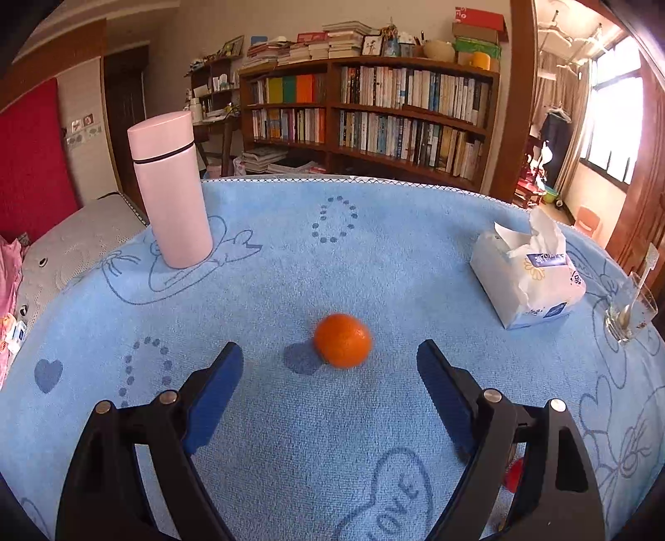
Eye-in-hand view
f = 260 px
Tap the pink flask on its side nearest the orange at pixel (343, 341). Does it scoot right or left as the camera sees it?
left
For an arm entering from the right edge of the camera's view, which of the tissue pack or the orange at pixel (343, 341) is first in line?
the tissue pack
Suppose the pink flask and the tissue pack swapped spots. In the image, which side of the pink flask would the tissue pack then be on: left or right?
left
